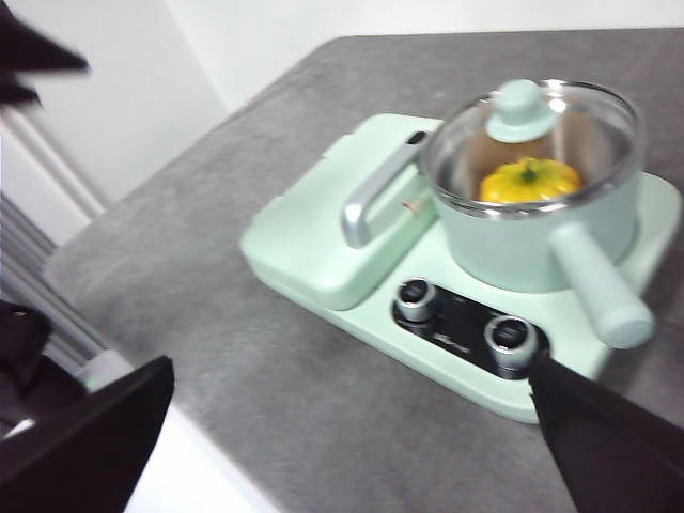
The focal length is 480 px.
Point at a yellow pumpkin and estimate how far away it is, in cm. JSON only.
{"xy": [530, 179], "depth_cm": 39.6}
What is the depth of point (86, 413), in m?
0.092
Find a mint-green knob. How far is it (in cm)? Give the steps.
Position in the image: (521, 118)
Opposite edges: (495, 103), (553, 125)
Size in pixels = √((553 - 495)² + (125 - 103)²) = 62 px
True size ≈ 4.4 cm
Depth = focal length · true size / size in pixels = 480 · 4.4 / 62 = 34.1 cm
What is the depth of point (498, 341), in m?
0.339
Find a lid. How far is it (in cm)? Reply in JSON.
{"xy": [580, 125], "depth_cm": 39.1}
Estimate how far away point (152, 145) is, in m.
1.568
